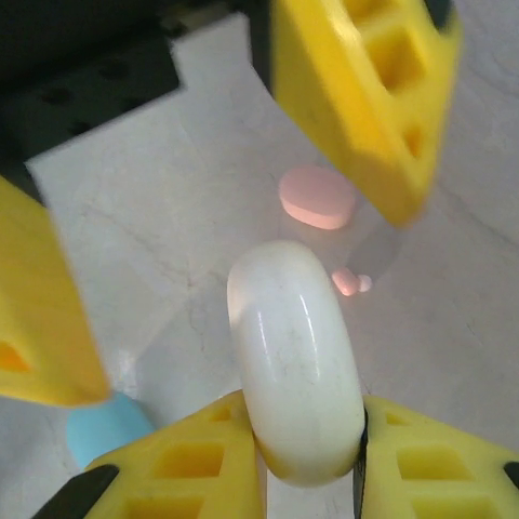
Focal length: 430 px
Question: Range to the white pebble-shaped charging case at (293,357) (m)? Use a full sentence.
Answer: The camera sees the white pebble-shaped charging case at (293,357) at a depth of 0.07 m.

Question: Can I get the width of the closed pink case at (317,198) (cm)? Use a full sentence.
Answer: In reality, the closed pink case at (317,198) is 6 cm wide.

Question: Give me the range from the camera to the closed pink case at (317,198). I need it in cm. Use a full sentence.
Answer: From the viewpoint of this photo, the closed pink case at (317,198) is 31 cm away.

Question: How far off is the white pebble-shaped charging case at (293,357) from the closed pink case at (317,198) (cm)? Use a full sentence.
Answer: The Euclidean distance from the closed pink case at (317,198) to the white pebble-shaped charging case at (293,357) measures 25 cm.

